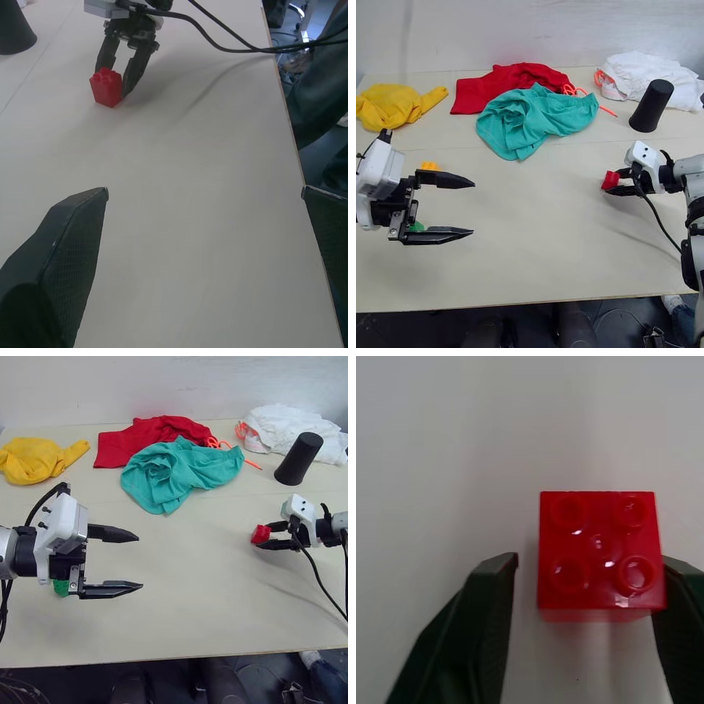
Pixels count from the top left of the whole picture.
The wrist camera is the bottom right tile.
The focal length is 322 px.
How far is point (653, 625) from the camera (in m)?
0.09
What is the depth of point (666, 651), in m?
0.08
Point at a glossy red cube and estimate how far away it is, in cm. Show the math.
Location: (601, 553)
Edge pixels: (538, 556), (661, 556)
Span in the image = 661 − 538 = 123 px
Physical span ≈ 3.1 cm
Depth = focal length × physical span / span in the image = 322 × 3.1 / 123 = 8.1 cm
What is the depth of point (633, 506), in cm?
8.3
